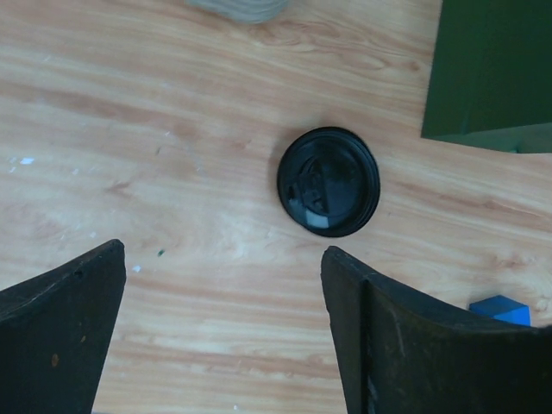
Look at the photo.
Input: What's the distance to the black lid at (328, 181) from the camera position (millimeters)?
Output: 332 mm
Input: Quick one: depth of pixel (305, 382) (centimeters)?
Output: 36.7 cm
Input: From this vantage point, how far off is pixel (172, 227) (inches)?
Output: 12.5 in
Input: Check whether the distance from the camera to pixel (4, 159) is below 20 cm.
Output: no
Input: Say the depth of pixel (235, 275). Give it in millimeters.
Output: 336 mm
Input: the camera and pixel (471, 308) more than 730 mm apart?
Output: no
